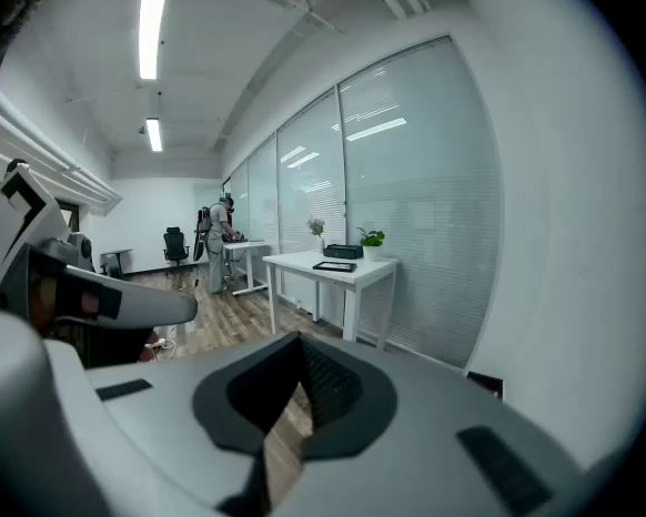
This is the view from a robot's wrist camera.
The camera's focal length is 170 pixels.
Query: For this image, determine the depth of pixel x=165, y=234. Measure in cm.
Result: Depth: 296.7 centimetres.
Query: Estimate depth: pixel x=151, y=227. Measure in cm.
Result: That's 280.9 centimetres.
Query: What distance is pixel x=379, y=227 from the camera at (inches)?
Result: It's about 48.2 inches away.
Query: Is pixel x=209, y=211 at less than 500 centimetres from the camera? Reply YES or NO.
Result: YES
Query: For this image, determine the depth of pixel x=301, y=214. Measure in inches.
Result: I'd estimate 71.1 inches.
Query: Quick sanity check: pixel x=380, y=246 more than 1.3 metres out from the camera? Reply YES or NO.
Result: NO
